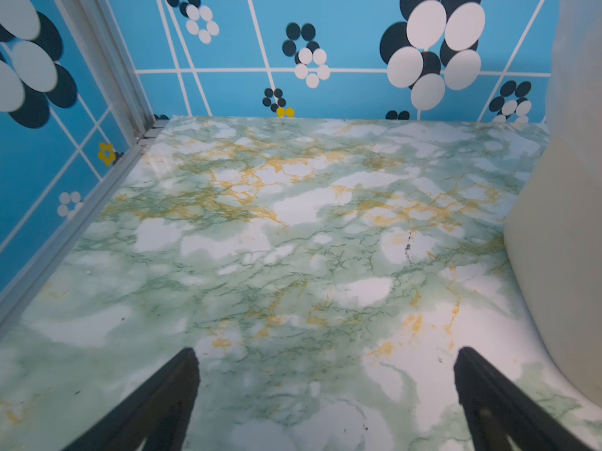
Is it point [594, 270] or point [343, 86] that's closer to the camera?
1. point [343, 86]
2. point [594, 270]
2.

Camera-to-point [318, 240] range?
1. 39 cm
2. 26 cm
2.

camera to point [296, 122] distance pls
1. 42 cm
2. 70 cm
1.

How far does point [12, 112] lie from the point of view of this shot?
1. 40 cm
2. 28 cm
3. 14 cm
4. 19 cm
2.

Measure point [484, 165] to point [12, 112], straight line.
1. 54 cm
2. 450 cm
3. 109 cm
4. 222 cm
1.

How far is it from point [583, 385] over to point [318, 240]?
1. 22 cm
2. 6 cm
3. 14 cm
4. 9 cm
1.

